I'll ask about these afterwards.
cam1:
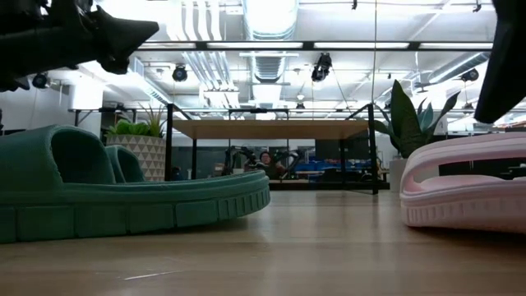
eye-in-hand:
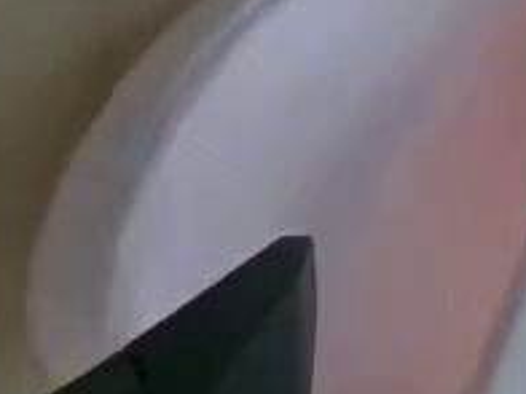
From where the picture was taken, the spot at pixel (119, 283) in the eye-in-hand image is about 13.0 centimetres away.
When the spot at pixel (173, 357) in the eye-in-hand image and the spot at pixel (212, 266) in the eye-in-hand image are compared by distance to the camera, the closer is the spot at pixel (173, 357) in the eye-in-hand image.
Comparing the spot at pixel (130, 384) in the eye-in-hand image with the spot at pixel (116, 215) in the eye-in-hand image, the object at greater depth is the spot at pixel (116, 215) in the eye-in-hand image.
